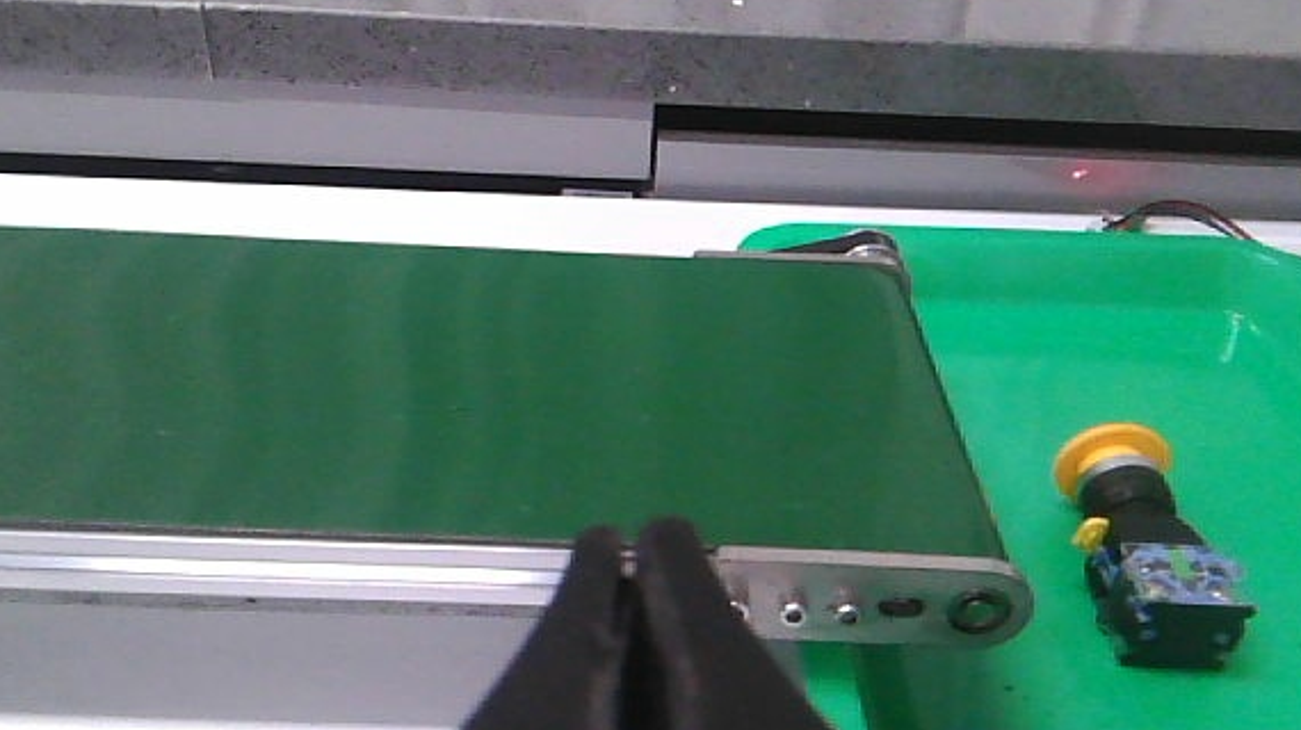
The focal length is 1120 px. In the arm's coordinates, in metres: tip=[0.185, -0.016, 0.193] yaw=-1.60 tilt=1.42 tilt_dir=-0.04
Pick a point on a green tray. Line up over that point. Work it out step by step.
Green tray: pixel (1188, 699)
Going straight down, the gripper lands: below the image
Error right in the image ≈ 0.164 m
Error up in the image ≈ 0.149 m
Image right, in the arm's axes = (cos(yaw), sin(yaw)) = (cos(-1.60), sin(-1.60)) = (-0.029, -1.000)
Image up, in the arm's axes = (-sin(yaw), cos(yaw)) = (1.000, -0.029)
Move = error right * image right + error up * image up = 0.164 * (-0.029, -1.000) + 0.149 * (1.000, -0.029) = (0.144, -0.168) m
Target = tip + move = (0.185, -0.016) + (0.144, -0.168) = (0.329, -0.184) m
Distance to move = sqrt(0.144^2 + (-0.168)^2) = 0.221 m
Already lined up (within 0.02 m)? 0.221 >= 0.02, so no
